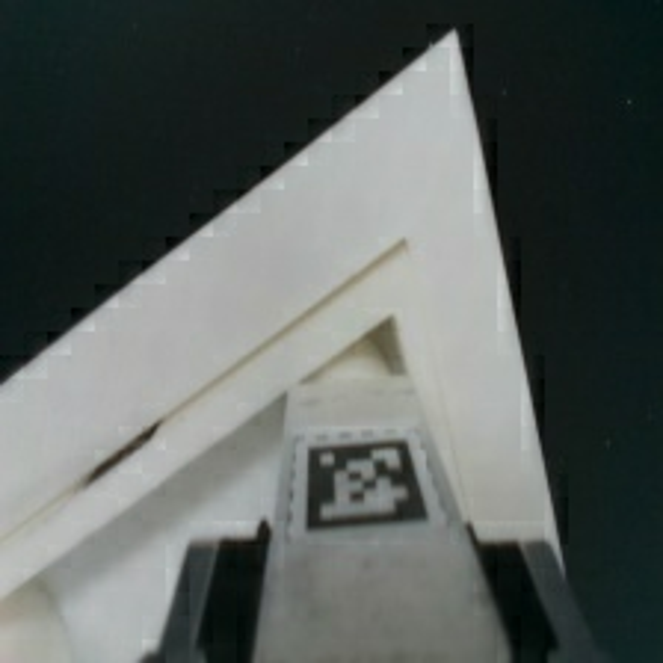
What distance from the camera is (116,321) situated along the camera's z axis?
11.5 cm

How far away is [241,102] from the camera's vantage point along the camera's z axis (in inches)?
5.36

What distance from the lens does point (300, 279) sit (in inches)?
4.49

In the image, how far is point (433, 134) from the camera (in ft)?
0.36

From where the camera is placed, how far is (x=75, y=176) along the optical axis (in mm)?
139

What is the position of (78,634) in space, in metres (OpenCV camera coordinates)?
(-0.086, 0.058, 0.156)

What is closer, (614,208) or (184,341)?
(184,341)

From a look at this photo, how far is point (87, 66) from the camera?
0.14m

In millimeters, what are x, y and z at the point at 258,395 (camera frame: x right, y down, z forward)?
(-20, 10, 118)

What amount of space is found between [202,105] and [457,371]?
8.3 cm

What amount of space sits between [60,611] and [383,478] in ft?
0.42

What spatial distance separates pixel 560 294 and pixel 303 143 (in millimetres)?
83

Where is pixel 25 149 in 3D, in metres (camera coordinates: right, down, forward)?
(-0.091, -0.029, 0.138)

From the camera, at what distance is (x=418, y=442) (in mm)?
89

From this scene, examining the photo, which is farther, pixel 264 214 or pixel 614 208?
pixel 614 208

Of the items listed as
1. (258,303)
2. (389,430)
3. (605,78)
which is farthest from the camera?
(605,78)

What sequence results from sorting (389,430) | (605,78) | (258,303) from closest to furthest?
1. (389,430)
2. (258,303)
3. (605,78)

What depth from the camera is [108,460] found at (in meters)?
0.12

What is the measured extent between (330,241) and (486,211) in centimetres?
3.8

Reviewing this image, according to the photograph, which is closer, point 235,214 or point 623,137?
point 235,214

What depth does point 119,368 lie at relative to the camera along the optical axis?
0.383 feet

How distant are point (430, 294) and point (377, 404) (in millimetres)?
22

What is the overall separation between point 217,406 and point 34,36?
3.25 inches
